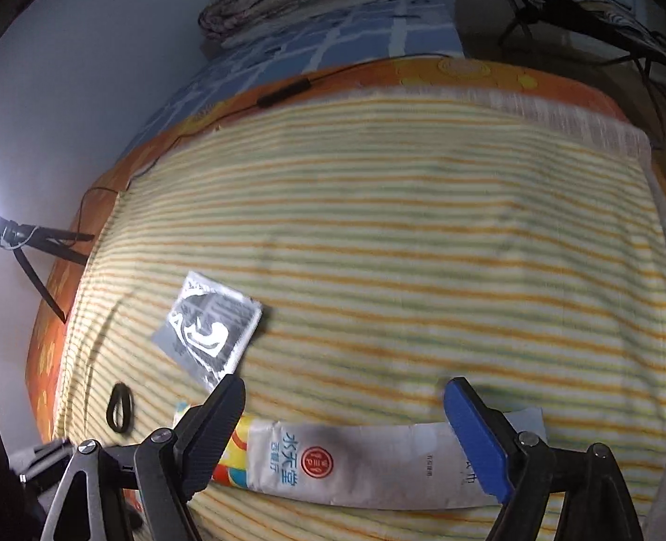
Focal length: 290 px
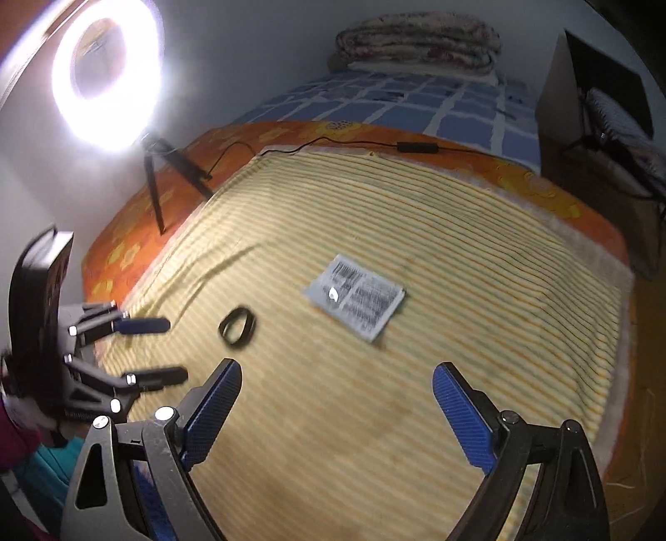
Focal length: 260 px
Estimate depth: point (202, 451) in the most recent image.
about 6.5 centimeters

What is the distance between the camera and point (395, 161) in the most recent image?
about 31.0 centimeters

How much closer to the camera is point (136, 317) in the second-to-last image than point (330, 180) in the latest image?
12.3 centimeters

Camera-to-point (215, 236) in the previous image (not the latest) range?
about 20.3 centimeters

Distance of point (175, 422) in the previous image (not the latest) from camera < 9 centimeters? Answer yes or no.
no

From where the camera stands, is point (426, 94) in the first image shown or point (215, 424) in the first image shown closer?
point (215, 424) in the first image shown

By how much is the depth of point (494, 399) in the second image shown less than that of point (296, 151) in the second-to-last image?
4.9 centimeters

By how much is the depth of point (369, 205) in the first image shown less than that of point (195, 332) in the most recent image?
8.1 centimeters

